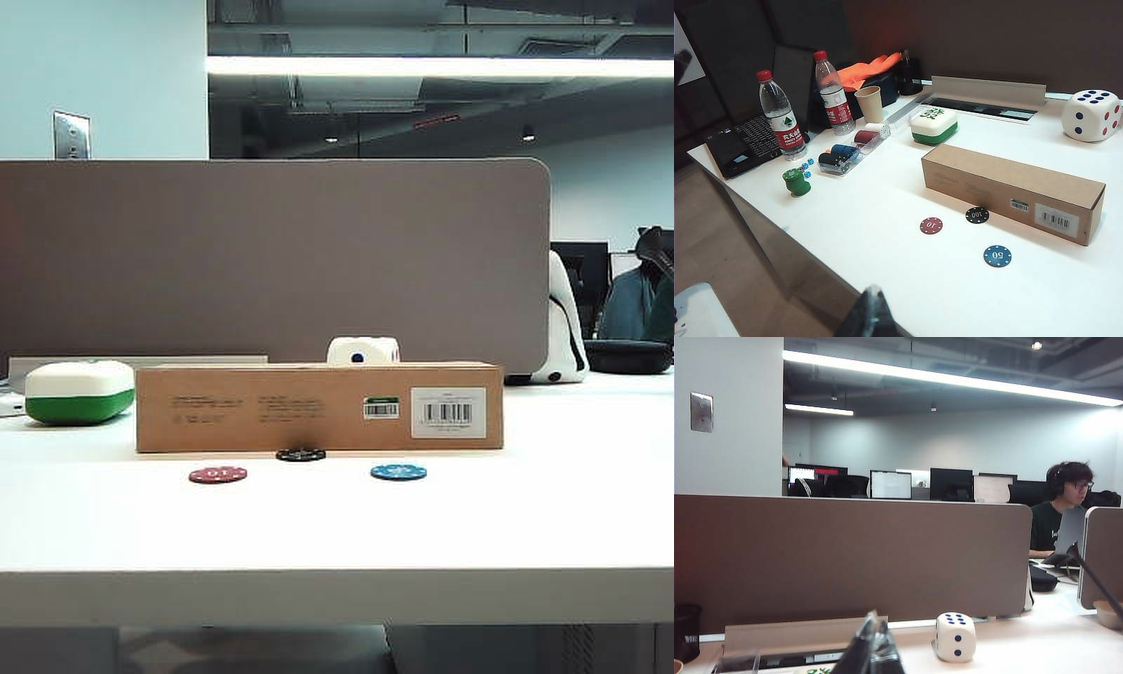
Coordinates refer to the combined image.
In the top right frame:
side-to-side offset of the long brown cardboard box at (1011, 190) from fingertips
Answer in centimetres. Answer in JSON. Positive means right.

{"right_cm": 16.8}

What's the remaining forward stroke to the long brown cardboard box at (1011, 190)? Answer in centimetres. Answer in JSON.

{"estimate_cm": 33.9}

